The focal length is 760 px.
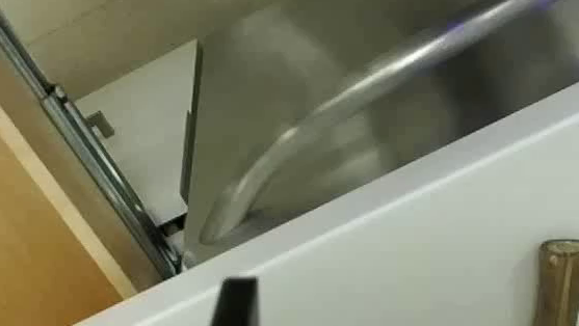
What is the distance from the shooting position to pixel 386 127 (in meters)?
0.521

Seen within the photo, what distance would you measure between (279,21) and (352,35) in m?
0.122

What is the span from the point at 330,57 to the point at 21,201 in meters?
0.282

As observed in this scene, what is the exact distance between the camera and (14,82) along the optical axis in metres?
0.559

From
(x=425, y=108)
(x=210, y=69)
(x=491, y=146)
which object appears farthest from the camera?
(x=210, y=69)

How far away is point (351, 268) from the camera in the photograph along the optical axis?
469mm

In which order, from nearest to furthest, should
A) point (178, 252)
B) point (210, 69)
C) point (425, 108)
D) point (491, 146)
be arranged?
point (491, 146)
point (425, 108)
point (178, 252)
point (210, 69)

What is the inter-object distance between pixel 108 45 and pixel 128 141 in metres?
0.688

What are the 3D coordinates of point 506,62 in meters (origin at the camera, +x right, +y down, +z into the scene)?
(0.146, -0.067, 0.513)

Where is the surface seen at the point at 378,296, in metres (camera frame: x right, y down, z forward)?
(0.057, 0.085, 0.480)

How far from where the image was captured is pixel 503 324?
1.631ft

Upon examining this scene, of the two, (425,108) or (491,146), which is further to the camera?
(425,108)

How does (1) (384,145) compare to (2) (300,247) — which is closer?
(2) (300,247)

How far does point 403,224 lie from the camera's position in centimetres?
46.0

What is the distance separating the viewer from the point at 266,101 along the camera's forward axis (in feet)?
2.130

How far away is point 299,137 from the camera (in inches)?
19.18

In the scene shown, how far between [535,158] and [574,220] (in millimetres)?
54

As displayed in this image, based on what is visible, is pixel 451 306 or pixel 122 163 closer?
pixel 451 306

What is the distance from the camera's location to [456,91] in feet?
1.697

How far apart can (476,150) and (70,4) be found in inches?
38.29

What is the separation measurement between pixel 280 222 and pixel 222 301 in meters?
0.386

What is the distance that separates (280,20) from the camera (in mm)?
786

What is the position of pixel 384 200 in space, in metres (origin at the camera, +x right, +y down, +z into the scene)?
(0.057, 0.023, 0.459)
